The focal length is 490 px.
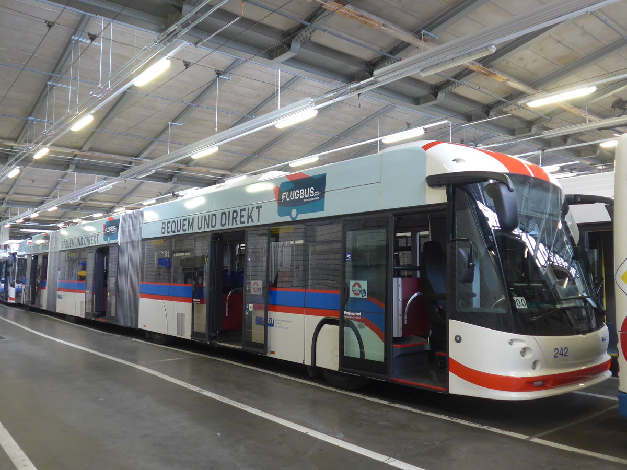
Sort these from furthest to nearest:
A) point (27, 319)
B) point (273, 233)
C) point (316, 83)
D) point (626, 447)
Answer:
point (27, 319), point (316, 83), point (273, 233), point (626, 447)

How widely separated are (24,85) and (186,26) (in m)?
8.15

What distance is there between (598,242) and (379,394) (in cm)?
441

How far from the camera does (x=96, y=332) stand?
13398 mm

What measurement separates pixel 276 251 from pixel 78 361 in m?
4.36

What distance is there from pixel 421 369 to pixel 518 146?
15.2 m

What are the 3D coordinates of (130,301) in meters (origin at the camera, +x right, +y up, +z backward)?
(-4.51, -1.63, -12.12)

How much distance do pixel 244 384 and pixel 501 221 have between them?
436cm

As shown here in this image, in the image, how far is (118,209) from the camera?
98.2 ft

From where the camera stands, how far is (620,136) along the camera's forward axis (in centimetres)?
450

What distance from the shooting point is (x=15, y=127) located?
1623cm

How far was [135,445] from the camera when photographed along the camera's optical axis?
4.66 metres

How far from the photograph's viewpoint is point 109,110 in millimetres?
14977

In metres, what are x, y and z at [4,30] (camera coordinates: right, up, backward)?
(-6.85, 4.55, -10.91)

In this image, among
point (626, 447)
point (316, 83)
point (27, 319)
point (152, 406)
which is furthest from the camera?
point (27, 319)

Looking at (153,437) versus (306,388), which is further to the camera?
(306,388)

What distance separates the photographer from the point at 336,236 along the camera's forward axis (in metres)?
6.75

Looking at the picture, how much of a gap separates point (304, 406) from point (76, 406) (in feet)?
9.08

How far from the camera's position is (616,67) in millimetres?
12141

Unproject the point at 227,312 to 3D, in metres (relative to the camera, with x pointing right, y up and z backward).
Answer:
(-1.71, -1.54, -9.73)

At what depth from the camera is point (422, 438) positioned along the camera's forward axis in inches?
188

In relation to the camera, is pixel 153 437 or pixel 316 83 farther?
pixel 316 83

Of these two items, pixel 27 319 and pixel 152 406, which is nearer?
pixel 152 406
